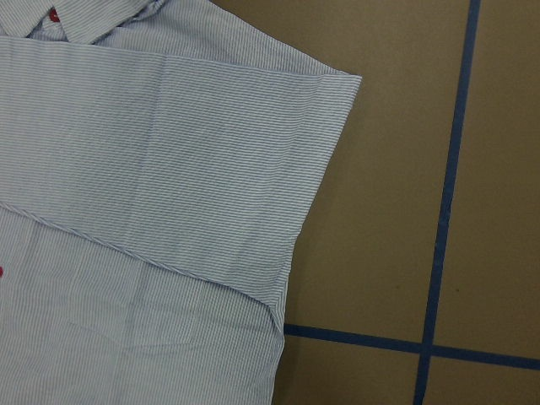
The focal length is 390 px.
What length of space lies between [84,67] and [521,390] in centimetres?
49.4

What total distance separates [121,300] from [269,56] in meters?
0.255

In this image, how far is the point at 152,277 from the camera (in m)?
0.339

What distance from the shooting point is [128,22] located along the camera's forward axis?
0.363 m

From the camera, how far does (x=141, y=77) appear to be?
356mm

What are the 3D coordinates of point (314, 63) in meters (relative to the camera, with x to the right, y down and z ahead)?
(0.040, -0.127, 0.361)

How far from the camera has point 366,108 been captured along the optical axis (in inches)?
14.22

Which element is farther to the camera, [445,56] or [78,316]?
[445,56]

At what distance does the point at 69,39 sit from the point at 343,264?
0.322m

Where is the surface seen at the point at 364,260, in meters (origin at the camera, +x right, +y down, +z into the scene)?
(0.085, 0.054, 0.355)

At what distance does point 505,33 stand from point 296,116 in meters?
0.214

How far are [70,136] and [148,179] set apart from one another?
81 millimetres

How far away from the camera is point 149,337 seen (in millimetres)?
343

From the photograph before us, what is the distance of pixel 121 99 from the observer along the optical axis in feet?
1.166

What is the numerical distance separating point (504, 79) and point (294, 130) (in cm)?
20.3

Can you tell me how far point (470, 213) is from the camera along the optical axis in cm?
35.8

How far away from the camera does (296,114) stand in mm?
355

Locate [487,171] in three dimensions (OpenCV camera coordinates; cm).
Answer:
(20.0, -2.7, 36.0)

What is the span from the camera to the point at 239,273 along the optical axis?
1.128 ft

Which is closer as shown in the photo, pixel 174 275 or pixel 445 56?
pixel 174 275
